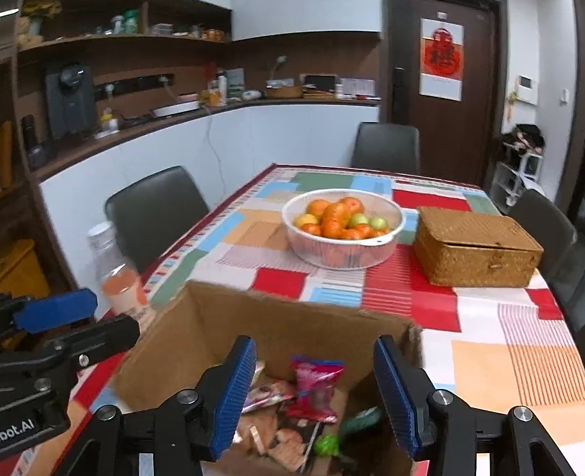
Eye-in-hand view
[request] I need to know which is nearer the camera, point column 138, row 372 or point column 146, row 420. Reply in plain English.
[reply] Point column 146, row 420 is closest.
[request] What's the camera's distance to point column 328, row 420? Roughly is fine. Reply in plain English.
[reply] Estimated at 267 mm.
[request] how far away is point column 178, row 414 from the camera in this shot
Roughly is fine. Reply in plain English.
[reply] Looks like 62 mm.
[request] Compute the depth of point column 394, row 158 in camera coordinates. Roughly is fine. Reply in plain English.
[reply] That's 1544 mm.
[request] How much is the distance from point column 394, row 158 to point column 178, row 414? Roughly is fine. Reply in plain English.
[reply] About 1682 mm.
